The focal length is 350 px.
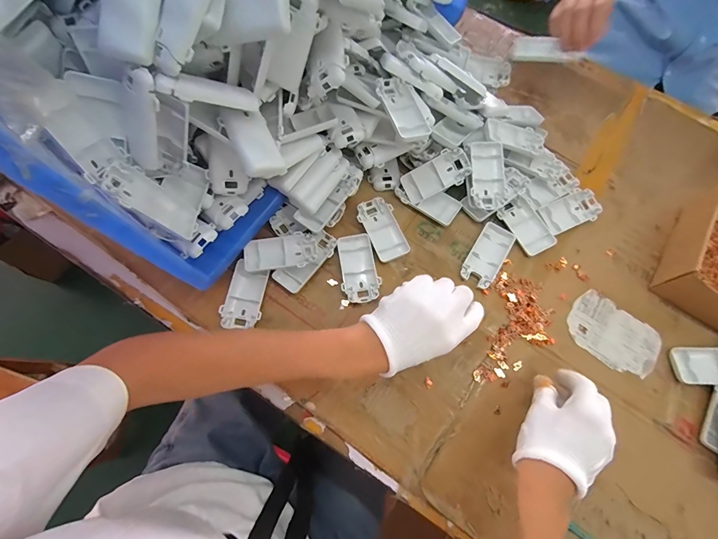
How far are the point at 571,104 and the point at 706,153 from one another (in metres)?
0.227

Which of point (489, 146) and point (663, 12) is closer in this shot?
point (489, 146)

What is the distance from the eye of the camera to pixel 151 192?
1.231ft

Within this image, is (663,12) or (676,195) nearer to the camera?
(676,195)

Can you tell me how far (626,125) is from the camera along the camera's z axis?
0.574m

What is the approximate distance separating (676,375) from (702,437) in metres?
0.071

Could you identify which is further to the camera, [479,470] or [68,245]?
[68,245]

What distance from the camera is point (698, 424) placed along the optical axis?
42.0 centimetres

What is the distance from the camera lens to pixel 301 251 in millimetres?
481

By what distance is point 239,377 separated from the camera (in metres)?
0.351

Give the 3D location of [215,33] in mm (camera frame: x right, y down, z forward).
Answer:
(-129, -212, 312)

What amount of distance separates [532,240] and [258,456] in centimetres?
49.9

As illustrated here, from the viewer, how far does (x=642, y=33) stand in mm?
732

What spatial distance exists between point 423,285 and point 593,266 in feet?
0.965

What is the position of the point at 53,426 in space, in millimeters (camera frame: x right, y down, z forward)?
(-227, 117, 259)

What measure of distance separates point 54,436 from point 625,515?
0.567m

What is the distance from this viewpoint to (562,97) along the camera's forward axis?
1.950 feet

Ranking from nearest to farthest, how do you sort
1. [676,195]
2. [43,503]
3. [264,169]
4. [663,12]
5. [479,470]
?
[43,503] → [264,169] → [479,470] → [676,195] → [663,12]

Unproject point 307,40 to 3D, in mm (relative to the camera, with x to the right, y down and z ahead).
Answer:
(-52, -232, 353)

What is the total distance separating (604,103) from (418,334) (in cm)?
55.4

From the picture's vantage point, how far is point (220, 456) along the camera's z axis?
497 mm

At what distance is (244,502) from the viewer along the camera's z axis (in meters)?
0.435

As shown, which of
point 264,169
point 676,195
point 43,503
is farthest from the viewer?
point 676,195
